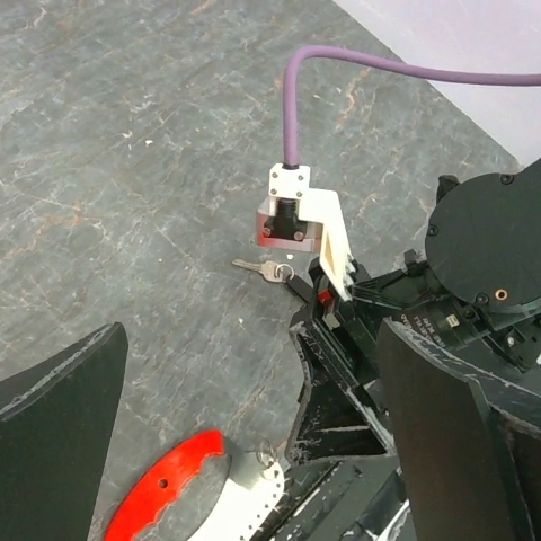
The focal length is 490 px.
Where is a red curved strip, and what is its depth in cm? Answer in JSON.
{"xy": [156, 493], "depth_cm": 35.9}
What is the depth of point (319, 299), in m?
0.286
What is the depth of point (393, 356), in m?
0.132
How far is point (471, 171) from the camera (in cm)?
70.2
